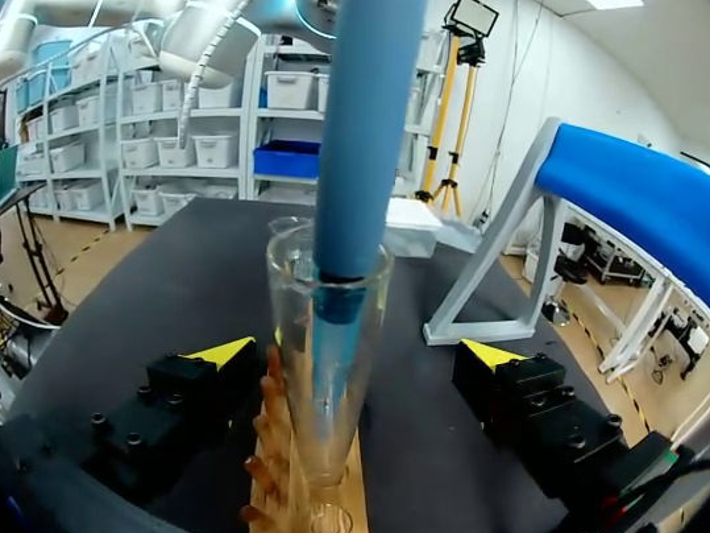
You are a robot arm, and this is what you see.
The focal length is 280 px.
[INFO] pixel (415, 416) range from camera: 226 millimeters
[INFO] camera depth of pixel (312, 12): 188 millimeters
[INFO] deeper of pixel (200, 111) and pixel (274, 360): pixel (200, 111)
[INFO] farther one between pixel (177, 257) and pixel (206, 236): pixel (206, 236)
